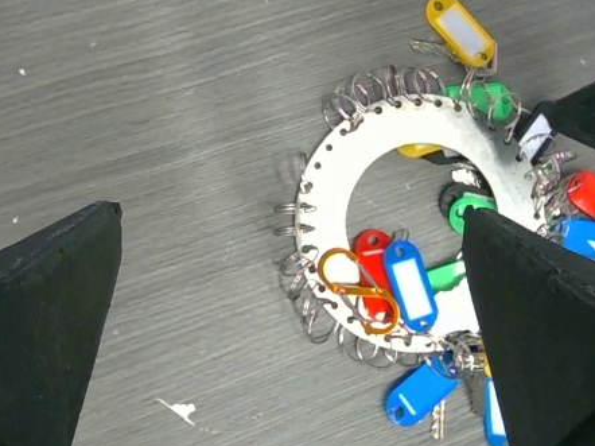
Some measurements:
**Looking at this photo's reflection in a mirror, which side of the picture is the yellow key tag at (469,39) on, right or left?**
left

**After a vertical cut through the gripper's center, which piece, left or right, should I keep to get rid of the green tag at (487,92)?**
left

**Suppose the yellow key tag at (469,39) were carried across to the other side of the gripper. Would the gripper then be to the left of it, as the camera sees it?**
no

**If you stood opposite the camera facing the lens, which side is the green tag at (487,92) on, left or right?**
left

